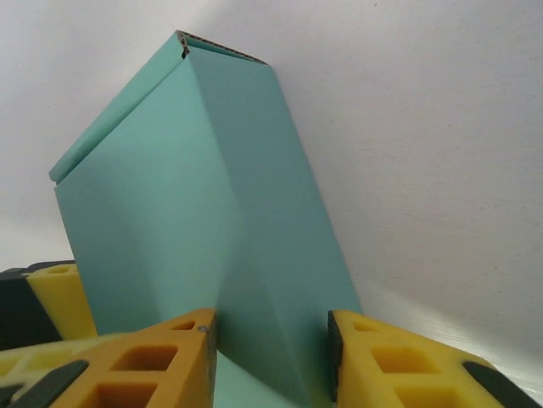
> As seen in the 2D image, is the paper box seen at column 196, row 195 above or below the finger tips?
above
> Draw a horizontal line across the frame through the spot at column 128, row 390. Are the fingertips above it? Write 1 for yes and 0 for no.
1
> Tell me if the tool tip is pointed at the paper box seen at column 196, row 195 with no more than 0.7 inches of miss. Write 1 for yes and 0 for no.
0
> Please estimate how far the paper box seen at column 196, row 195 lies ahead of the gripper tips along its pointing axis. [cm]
1.6
